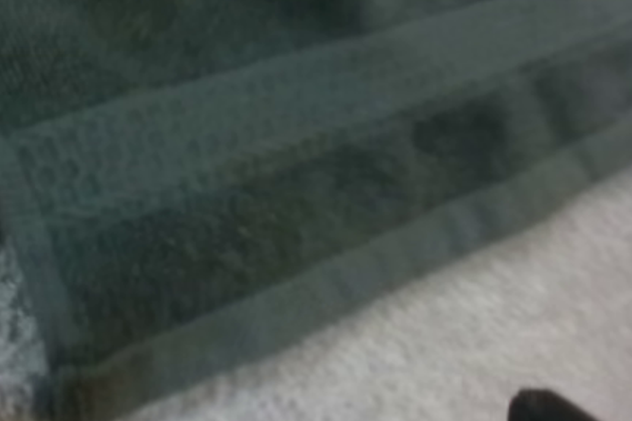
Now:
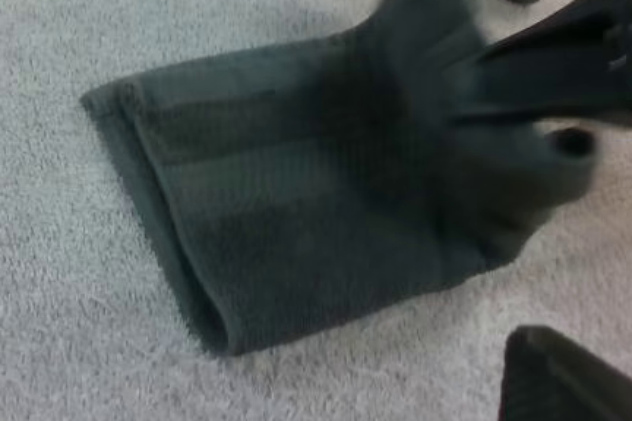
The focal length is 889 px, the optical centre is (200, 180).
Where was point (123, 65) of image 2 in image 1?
out of view
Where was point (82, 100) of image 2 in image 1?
out of view
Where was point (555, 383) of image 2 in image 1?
on the gripper
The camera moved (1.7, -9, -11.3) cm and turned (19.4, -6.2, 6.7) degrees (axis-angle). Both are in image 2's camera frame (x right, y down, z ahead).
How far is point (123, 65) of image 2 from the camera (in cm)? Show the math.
Match in image 1: out of view, so can't triangulate
Depth by eye ≈ 39.9 cm
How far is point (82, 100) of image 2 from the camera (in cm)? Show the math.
Match in image 1: out of view, so can't triangulate
Depth by eye ≈ 38.0 cm
